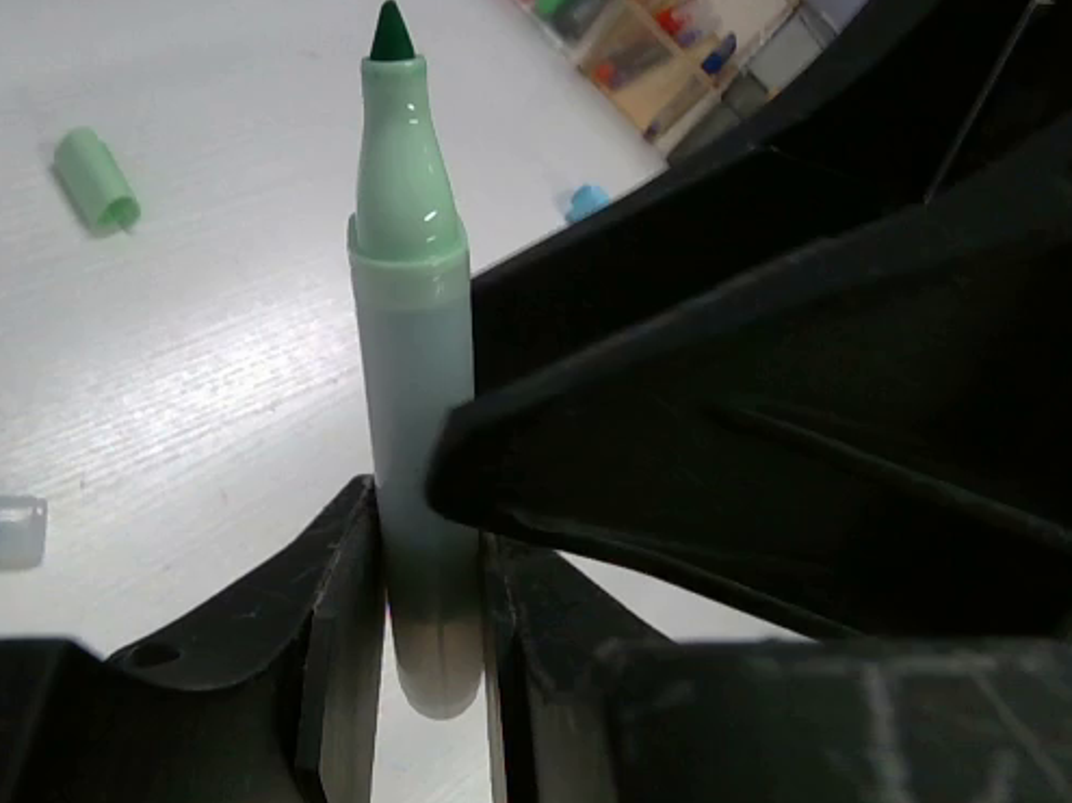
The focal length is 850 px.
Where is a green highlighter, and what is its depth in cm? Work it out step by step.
Position in the image: (412, 395)
Edges: (363, 367), (472, 355)
Size in the image = √((472 − 363)² + (367 − 355)²) = 110 px
Actual size ≈ 1.3 cm
Depth = focal length × actual size ÷ size in the image = 850 × 1.3 ÷ 110 = 10.0 cm
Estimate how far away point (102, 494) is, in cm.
33.2
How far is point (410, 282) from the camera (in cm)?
9.2
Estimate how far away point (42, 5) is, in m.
0.396
